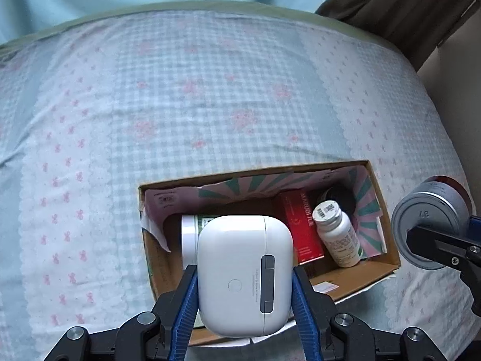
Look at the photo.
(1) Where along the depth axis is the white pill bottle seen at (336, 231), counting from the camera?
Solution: 31.9 cm
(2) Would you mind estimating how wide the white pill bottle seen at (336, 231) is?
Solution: 4.7 cm
